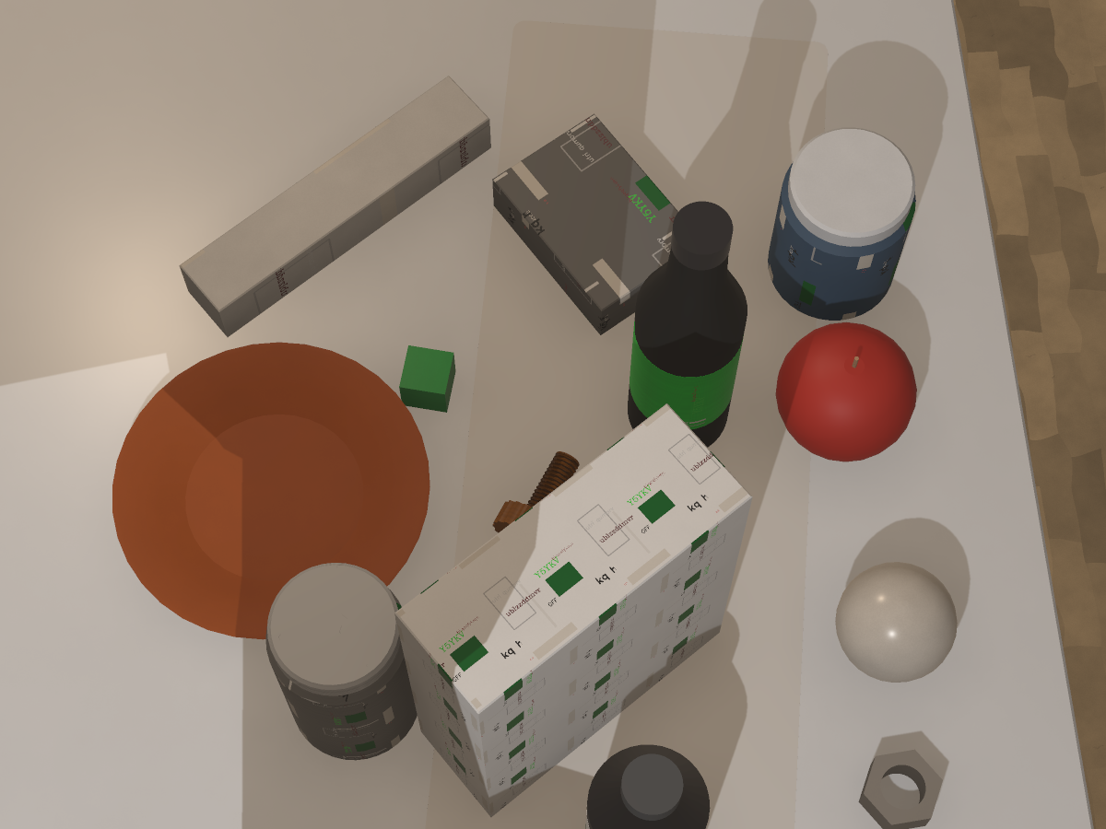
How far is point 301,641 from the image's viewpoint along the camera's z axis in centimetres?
107.7

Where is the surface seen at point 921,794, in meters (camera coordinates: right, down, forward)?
(0.203, 0.210, 1.185)

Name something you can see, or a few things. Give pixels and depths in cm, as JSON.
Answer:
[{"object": "bottle", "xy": [647, 791], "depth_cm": 104.1}, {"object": "plate", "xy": [266, 481], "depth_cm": 125.8}]

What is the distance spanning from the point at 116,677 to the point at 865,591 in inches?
16.65

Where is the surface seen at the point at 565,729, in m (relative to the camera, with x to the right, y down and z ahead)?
(0.007, 0.167, 1.140)

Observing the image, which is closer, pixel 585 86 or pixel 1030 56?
pixel 585 86

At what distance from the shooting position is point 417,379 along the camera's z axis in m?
1.257

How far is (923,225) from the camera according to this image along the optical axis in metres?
1.328

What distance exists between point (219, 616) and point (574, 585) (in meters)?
0.289

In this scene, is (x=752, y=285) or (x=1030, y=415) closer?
(x=752, y=285)

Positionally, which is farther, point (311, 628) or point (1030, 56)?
point (1030, 56)

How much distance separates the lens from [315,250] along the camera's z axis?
128.9cm

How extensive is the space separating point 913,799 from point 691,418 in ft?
0.803

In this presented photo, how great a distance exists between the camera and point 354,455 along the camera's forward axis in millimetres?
1264

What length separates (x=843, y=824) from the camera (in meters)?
1.184

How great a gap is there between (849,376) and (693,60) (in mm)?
275

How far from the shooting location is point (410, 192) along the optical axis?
1.318 meters

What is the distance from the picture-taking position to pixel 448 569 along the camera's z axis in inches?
48.85
